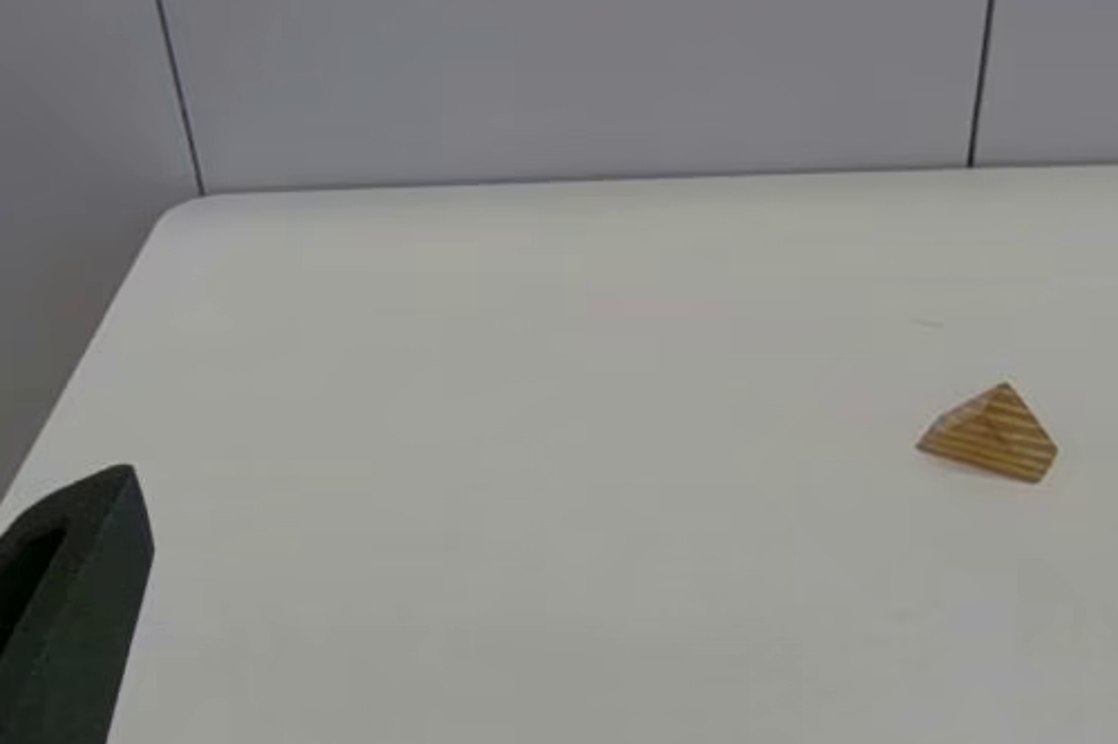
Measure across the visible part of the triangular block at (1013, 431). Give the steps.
Real size ≈ 4.2 cm
Endpoints: (947, 412), (1055, 443)
Size in pixels = √((1055 − 947)² + (443 − 412)²) = 112 px
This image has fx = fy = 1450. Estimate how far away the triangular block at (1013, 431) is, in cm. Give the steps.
Depth = focal length × real size / size in pixels = 1450 × 4.2 / 112 = 54.4 cm
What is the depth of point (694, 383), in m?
0.585
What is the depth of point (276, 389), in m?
0.590
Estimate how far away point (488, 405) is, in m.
0.577
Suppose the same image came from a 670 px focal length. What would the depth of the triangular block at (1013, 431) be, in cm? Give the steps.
Depth = focal length × real size / size in pixels = 670 × 4.2 / 112 = 25.1 cm
